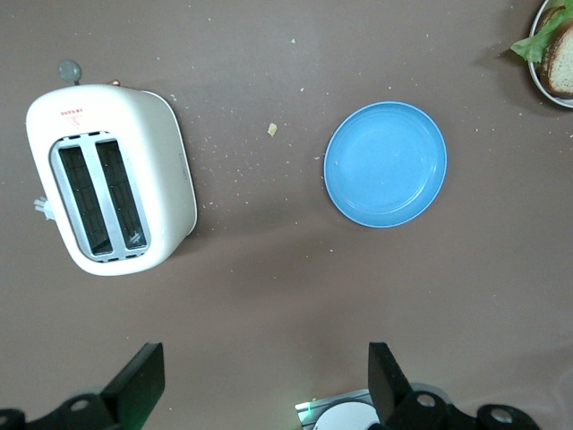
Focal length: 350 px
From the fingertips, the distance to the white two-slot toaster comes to 13.4 in.
